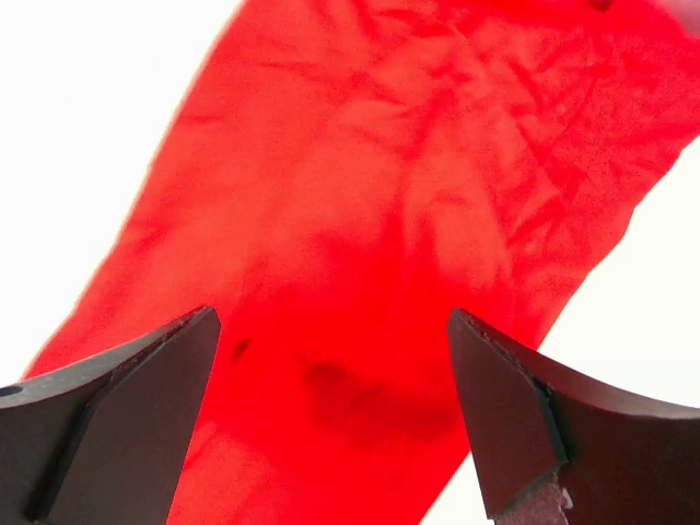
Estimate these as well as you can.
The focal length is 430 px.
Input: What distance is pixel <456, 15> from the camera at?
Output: Approx. 0.230 meters.
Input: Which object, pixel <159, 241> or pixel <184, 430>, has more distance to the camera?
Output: Pixel <159, 241>.
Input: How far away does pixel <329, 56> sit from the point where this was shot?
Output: Approx. 0.241 meters.
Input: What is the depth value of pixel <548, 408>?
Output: Approx. 0.076 meters.
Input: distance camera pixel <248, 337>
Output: Approx. 0.249 meters.
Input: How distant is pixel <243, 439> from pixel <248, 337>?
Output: Approx. 0.059 meters.
